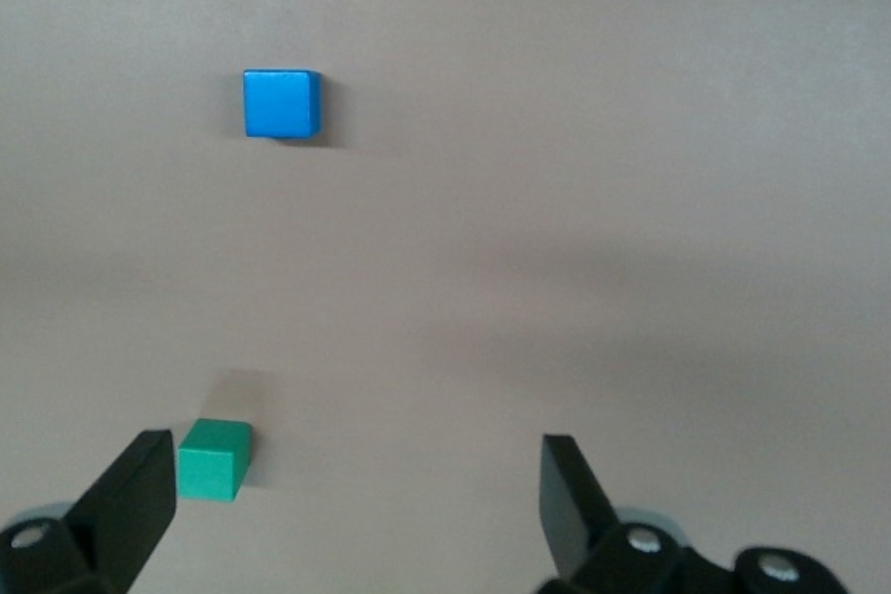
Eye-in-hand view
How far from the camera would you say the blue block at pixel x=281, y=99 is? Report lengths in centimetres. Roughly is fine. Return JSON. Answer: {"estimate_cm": 47}
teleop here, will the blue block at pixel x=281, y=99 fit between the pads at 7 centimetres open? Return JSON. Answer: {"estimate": true}
